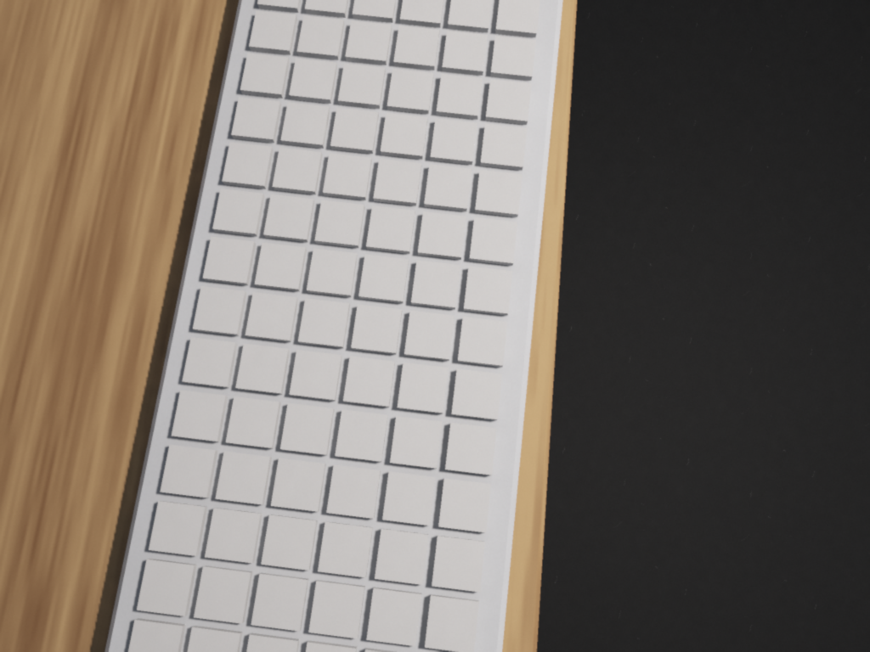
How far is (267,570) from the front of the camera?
0.244m

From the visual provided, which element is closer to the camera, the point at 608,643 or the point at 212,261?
the point at 212,261

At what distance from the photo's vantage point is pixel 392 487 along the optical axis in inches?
9.73

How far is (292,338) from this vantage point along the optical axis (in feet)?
0.858

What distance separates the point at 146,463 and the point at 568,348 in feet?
3.000

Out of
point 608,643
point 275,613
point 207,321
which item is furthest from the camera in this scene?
point 608,643

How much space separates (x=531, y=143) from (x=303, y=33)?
0.326 ft

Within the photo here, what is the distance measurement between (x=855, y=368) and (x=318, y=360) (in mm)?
1089

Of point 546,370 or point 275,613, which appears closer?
point 275,613

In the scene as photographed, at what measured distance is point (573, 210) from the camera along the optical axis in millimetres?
1164

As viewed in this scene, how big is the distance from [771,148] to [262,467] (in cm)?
116.8

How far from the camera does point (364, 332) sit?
0.259 metres

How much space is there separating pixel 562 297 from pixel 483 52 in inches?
34.23

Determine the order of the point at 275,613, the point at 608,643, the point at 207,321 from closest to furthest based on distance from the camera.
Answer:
the point at 275,613, the point at 207,321, the point at 608,643

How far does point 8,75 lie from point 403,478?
23.3cm

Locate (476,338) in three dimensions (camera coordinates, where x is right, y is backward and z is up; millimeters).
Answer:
(15, -258, -4)

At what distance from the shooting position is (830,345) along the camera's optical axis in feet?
3.658

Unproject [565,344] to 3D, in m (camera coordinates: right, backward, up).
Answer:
(0.200, -1.116, -0.028)

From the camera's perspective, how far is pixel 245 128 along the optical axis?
27.7 centimetres

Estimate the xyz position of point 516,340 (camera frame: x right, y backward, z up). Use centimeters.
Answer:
(2.9, -26.1, -0.5)

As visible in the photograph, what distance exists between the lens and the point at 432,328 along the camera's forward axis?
259 mm

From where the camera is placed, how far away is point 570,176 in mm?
1177

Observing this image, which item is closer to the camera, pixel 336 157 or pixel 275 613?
pixel 275 613
